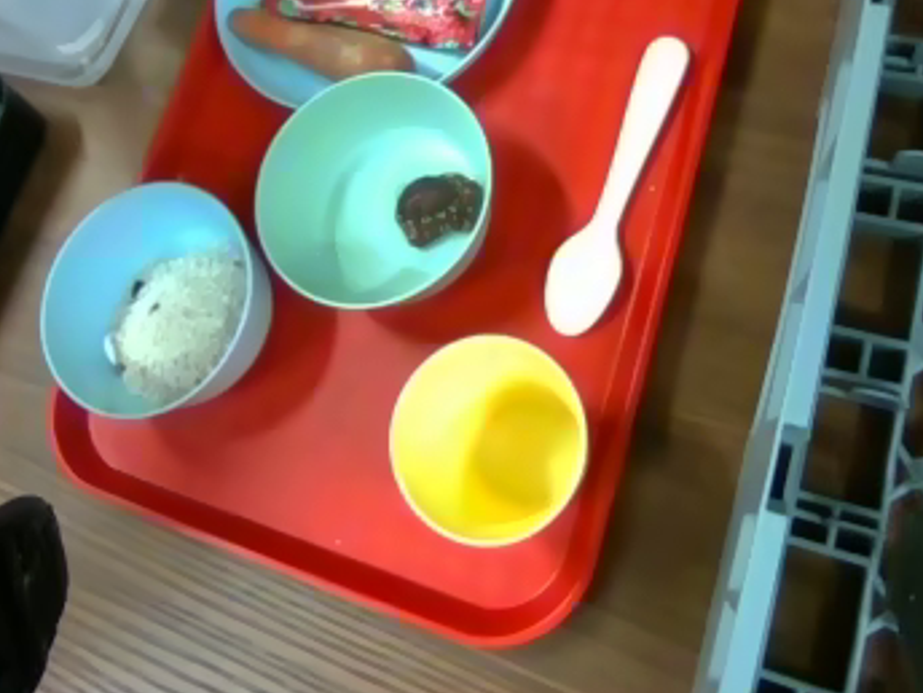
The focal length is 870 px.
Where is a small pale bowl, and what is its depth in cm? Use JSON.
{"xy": [387, 130], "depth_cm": 45.0}
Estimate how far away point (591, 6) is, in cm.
46.6
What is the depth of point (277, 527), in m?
0.423
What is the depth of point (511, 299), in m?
0.428
